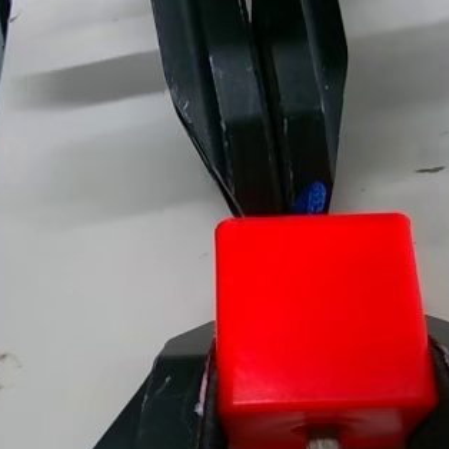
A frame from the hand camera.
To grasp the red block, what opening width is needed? ~1.1 inches
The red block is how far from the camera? ~3.0 inches
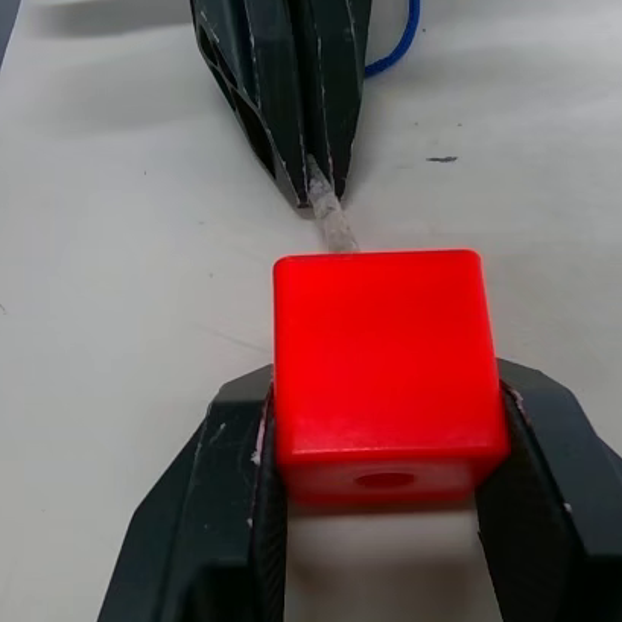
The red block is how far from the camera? ~2.9 inches
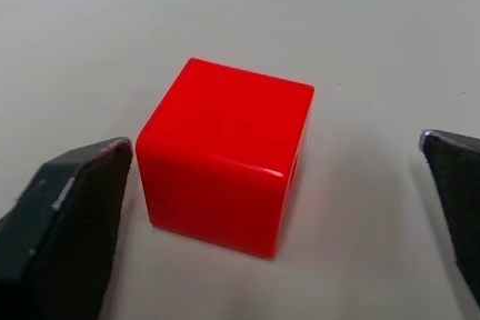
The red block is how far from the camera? ~3.3 inches
